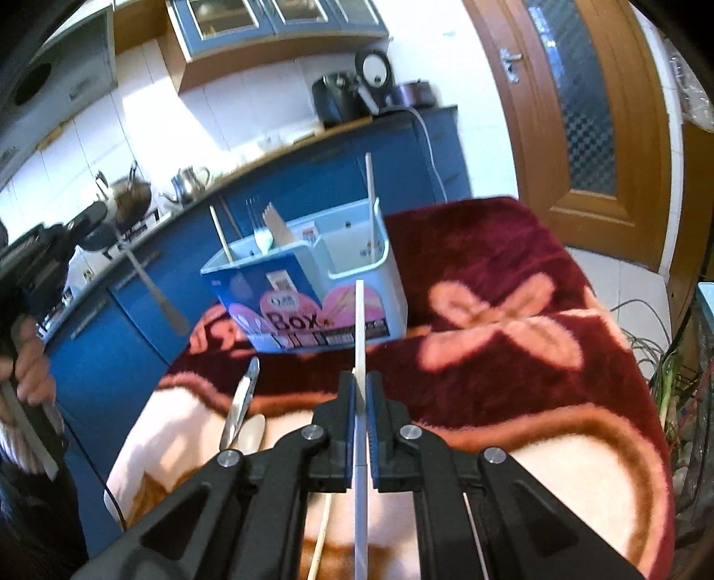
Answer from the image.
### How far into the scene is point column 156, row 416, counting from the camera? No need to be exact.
Estimated at 28 cm.

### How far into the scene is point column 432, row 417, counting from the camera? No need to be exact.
Estimated at 18 cm.

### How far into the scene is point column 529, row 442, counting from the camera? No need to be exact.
Estimated at 13 cm.

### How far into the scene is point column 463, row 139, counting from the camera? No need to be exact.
Estimated at 119 cm.

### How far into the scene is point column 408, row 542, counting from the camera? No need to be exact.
Estimated at 11 cm.

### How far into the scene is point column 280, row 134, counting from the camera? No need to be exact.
Estimated at 109 cm.

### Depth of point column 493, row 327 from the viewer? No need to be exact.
Point column 493, row 327 sits about 22 cm away.

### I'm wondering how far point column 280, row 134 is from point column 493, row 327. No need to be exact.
About 132 cm, straight-line.

